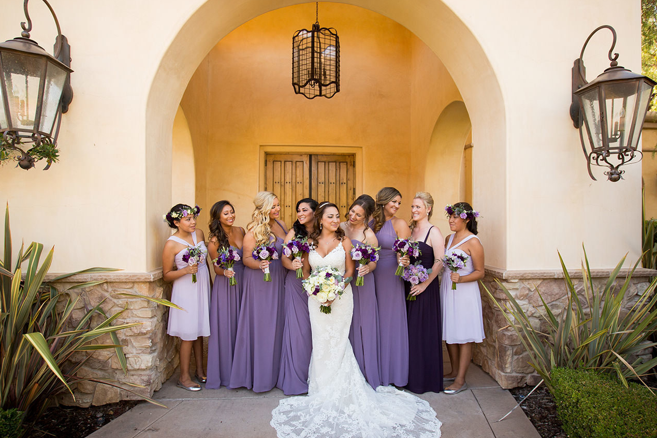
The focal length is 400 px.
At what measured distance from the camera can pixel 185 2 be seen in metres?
3.67

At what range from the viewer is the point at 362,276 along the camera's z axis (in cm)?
364

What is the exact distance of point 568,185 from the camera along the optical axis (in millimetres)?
3931

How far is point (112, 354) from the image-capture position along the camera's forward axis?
362cm

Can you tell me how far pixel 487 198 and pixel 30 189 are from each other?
175 inches

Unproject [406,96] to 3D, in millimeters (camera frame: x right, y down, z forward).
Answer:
(1587, -2498, 8047)

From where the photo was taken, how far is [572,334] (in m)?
3.34

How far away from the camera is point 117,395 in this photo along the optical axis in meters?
3.62

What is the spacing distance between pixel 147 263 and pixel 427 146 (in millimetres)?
5138

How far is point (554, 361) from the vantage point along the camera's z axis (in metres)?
3.22

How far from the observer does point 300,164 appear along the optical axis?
7943mm

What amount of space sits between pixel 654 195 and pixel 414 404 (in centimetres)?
777

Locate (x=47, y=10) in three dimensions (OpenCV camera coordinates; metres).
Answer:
(-2.56, -1.91, 3.62)

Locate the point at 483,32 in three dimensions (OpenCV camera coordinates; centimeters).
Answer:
(151, -181, 385)

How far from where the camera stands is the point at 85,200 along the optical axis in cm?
363

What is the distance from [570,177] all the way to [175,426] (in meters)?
4.26

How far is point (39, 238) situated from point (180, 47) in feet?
7.24

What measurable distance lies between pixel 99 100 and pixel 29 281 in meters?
1.68
